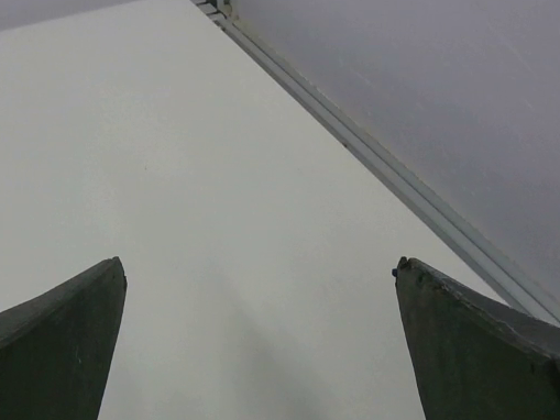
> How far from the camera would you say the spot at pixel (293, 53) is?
51.5 centimeters
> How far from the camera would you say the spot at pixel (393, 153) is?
42.5 centimeters
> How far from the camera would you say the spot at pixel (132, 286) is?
28.4 centimeters
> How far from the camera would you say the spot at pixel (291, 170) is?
36.0 centimeters
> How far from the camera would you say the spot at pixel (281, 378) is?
24.9 centimeters
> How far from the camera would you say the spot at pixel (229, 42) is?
48.8 centimeters
